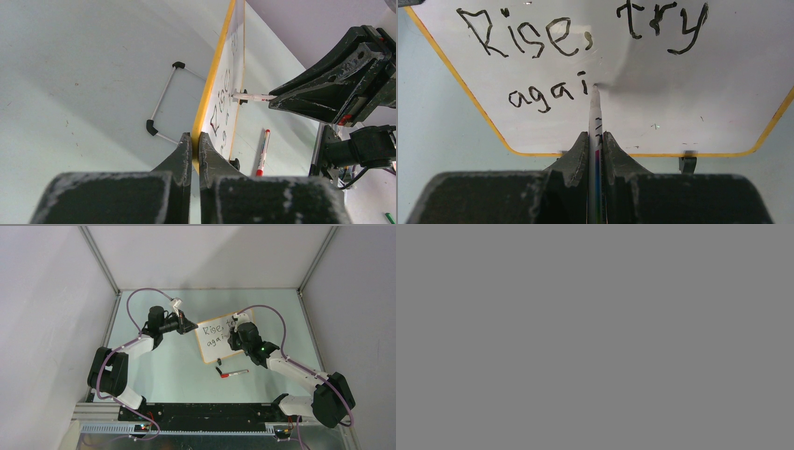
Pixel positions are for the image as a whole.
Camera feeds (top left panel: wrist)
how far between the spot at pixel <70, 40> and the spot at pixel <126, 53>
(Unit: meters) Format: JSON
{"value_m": 0.080}

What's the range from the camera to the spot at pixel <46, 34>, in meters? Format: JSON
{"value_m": 0.284}

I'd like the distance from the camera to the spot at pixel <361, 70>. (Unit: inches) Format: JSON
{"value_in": 7.9}

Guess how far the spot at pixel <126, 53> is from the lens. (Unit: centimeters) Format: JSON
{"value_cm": 33.9}

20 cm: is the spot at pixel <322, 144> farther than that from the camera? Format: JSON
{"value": true}

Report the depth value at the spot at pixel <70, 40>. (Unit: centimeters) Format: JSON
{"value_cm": 29.9}

